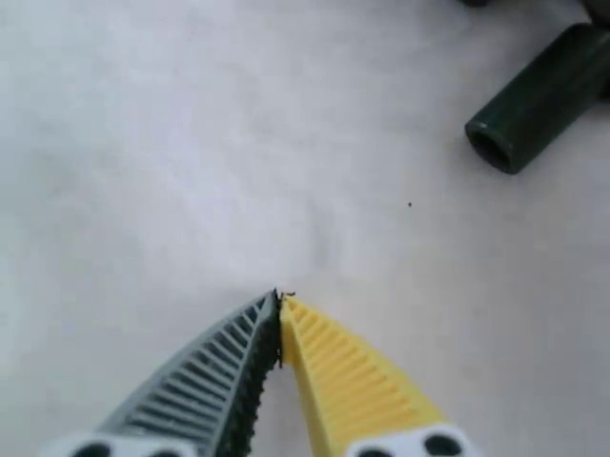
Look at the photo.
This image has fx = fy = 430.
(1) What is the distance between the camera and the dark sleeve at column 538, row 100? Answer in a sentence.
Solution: Seen from the camera, the dark sleeve at column 538, row 100 lies at a depth of 12.9 cm.
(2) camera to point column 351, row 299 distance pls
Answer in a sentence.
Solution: Point column 351, row 299 sits 14.3 cm from the camera.
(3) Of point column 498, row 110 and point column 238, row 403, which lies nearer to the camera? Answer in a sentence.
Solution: Checking point column 498, row 110 against point column 238, row 403, the one with less depth is point column 238, row 403.
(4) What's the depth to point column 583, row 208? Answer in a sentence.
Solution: The photo places point column 583, row 208 at a depth of 13.8 cm.
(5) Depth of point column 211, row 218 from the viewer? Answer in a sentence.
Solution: The range from the camera to point column 211, row 218 is 15.0 cm.
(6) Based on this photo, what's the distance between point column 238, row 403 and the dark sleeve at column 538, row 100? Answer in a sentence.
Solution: The segment joining point column 238, row 403 and the dark sleeve at column 538, row 100 has a length of 11.9 cm.
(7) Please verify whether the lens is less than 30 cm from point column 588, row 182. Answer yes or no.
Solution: Yes.
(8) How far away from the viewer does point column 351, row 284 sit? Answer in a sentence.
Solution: The camera sees point column 351, row 284 at a depth of 14.3 cm.
